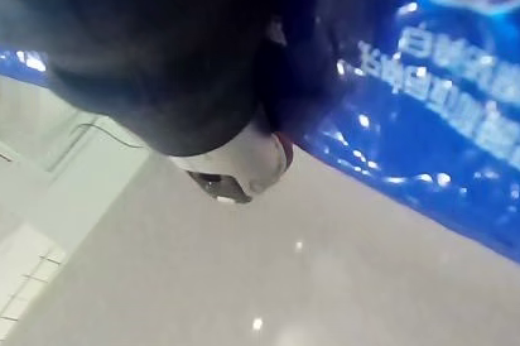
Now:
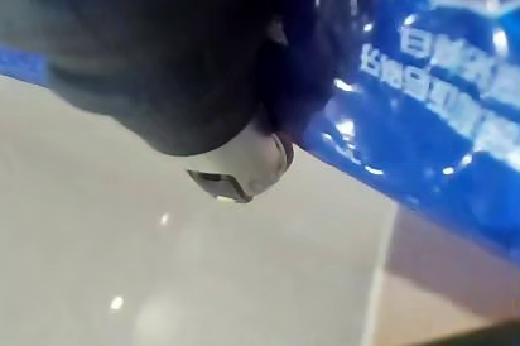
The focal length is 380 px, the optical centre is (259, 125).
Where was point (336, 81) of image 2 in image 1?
moved
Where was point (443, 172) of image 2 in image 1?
moved
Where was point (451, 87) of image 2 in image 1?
moved
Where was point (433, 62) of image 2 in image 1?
moved
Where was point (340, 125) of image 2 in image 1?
moved
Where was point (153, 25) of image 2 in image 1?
on the gripper
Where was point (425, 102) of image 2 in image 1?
moved
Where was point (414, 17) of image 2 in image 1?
moved
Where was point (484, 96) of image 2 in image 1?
moved
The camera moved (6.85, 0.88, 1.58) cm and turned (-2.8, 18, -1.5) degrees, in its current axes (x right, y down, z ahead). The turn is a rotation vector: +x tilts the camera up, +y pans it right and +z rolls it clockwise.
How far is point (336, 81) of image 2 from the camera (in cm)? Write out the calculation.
Same point in image 1: it moved, so can't triangulate
Estimated depth ~ 7.9 cm
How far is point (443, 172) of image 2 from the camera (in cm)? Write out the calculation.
Same point in image 1: it moved, so can't triangulate
Estimated depth ~ 7.2 cm
